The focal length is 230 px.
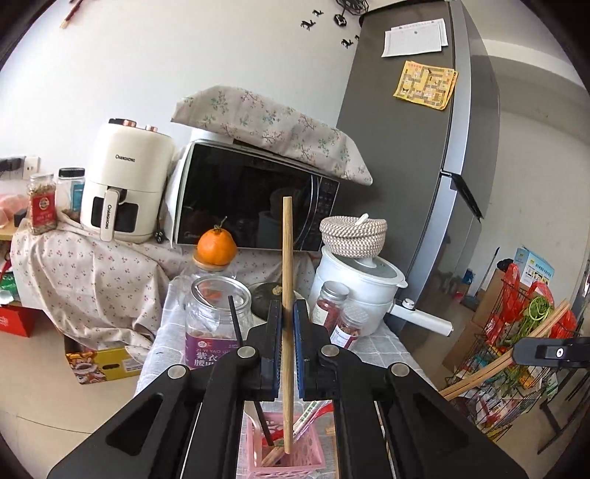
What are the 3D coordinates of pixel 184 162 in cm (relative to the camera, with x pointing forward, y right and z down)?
(45.0, -23.5, -19.6)

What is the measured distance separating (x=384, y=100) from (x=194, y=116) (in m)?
0.76

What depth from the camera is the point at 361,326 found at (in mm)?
415

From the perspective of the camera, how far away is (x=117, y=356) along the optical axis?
446mm

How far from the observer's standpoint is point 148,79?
495 mm

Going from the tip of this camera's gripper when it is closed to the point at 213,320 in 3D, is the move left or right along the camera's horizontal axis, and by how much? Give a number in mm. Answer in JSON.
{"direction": "left", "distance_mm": 96}

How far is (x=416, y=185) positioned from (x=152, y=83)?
3.171 feet

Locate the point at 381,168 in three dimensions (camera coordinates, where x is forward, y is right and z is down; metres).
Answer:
(0.752, 0.346, -0.298)

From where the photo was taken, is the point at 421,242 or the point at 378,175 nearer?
the point at 421,242

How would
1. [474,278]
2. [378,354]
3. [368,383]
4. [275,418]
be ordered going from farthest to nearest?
1. [474,278]
2. [378,354]
3. [275,418]
4. [368,383]

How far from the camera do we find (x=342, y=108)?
91.3 centimetres

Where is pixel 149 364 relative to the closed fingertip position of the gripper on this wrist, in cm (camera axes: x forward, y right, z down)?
(17.0, -23.9, 16.5)

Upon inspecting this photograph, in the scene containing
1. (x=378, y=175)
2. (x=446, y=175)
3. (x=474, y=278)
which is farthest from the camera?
(x=474, y=278)

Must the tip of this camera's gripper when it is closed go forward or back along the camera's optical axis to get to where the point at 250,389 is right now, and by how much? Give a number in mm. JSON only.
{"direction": "back", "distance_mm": 65}

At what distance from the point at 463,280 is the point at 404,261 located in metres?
2.23

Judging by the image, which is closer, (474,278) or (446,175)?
(446,175)

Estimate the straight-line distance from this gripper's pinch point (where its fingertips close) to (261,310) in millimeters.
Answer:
311

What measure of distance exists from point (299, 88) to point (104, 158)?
2.672 ft

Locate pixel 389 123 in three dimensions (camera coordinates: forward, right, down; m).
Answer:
(0.711, 0.390, -0.482)

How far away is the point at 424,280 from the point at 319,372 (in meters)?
0.68

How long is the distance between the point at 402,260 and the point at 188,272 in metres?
0.64

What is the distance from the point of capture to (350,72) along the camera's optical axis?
86.1 centimetres

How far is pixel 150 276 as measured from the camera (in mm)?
472

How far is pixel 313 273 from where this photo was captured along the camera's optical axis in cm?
82.0

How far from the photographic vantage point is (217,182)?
1.620 feet

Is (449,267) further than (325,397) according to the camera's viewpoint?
Yes

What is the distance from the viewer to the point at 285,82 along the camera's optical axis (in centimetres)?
76.5
